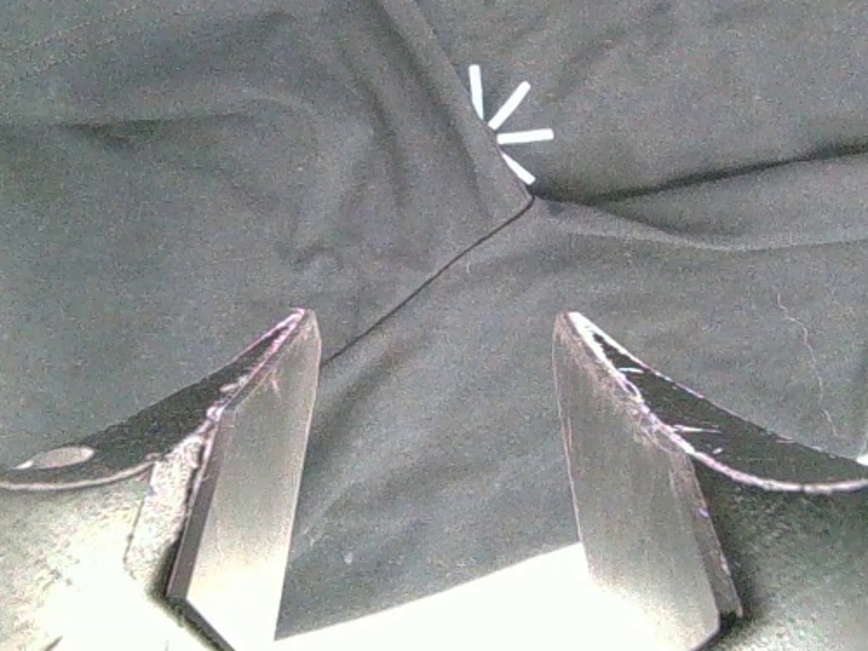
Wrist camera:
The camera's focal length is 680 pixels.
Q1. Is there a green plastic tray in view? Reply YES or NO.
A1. NO

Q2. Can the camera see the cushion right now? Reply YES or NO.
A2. NO

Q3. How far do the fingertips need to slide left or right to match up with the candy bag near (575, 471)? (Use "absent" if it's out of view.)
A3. absent

